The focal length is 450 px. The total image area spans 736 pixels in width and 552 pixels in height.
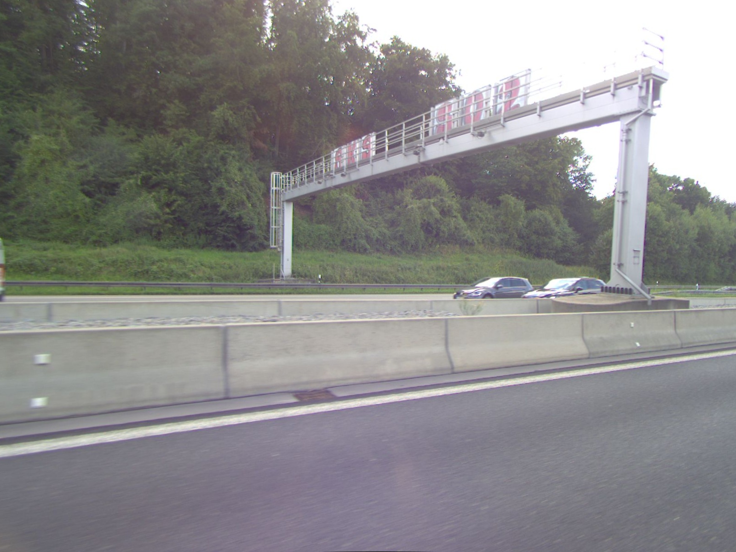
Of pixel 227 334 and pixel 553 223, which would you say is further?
pixel 553 223

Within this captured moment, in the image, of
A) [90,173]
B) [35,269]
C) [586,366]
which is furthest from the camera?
[90,173]

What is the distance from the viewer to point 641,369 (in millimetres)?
7393

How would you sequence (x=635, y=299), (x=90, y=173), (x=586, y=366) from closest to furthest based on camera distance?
(x=586, y=366) < (x=635, y=299) < (x=90, y=173)

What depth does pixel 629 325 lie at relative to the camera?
32.5 feet

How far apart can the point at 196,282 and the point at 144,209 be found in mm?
14293

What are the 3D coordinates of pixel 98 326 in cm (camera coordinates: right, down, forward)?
(-352, 63, 603)

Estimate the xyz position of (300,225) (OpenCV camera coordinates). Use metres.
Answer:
(-7.00, -5.02, 47.13)

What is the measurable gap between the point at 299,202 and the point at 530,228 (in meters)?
33.6

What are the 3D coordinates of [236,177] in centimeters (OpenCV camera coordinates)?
(-1230, -889, 4291)

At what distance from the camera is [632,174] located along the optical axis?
11.4 meters

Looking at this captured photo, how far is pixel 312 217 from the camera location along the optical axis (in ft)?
165

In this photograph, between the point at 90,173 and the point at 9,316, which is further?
the point at 90,173

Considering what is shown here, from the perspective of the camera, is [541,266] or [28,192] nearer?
[28,192]

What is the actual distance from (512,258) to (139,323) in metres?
52.6

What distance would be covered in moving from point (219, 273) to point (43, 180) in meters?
17.3

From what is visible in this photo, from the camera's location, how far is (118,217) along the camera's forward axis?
39.5 meters

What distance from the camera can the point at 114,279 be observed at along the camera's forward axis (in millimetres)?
27503

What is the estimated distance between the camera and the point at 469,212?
62.5m

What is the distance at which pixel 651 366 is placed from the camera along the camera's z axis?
7772 mm

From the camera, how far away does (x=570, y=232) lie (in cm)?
7638

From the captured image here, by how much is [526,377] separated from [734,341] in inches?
336

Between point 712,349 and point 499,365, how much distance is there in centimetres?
563
